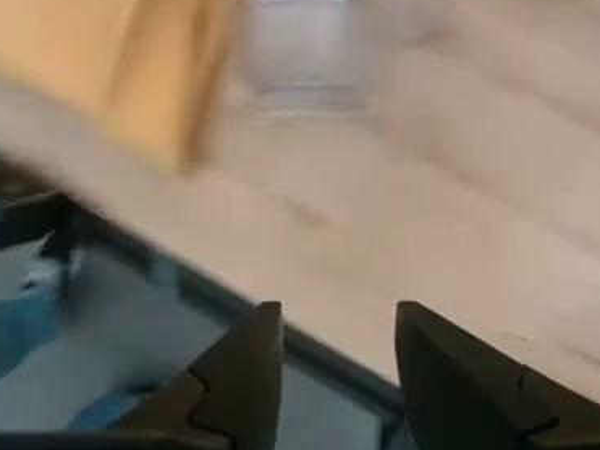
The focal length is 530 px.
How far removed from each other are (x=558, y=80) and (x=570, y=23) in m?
0.02

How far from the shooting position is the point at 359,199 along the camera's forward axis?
25.4cm

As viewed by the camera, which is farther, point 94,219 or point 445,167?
point 94,219

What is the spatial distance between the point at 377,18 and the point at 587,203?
4.97 inches

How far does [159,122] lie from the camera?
0.24m

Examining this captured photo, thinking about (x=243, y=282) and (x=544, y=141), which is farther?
(x=243, y=282)

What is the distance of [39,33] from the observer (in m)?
0.25

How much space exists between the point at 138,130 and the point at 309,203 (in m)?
0.09

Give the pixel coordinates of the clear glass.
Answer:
(301, 34)

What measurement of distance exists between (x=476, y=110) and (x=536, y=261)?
7.5 cm

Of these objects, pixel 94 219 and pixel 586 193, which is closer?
pixel 586 193

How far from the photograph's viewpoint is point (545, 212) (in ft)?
0.78

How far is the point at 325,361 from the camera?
0.27 metres

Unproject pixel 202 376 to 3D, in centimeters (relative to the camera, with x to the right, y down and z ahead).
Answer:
(-1.3, 2.1, 7.1)

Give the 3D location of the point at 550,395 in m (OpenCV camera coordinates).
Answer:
(0.032, 0.022, 0.067)

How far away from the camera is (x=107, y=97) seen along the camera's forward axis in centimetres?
23.5

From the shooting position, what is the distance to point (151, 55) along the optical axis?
231 millimetres

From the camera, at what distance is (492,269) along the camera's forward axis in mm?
246
